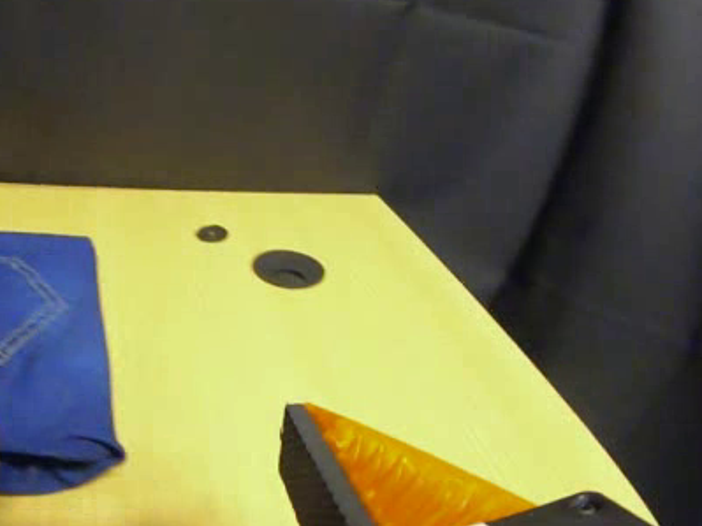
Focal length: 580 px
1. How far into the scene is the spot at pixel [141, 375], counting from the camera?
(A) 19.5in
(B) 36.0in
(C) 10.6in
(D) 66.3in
(C) 10.6in
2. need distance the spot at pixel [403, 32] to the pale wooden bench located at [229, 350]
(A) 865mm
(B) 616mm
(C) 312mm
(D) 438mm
(C) 312mm
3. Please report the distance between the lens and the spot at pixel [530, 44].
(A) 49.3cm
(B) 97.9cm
(A) 49.3cm
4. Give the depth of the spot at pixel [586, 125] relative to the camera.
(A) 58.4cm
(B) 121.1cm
(A) 58.4cm
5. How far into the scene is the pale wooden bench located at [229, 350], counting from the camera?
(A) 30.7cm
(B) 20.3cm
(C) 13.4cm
(A) 30.7cm
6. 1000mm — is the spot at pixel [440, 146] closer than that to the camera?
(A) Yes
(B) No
(A) Yes
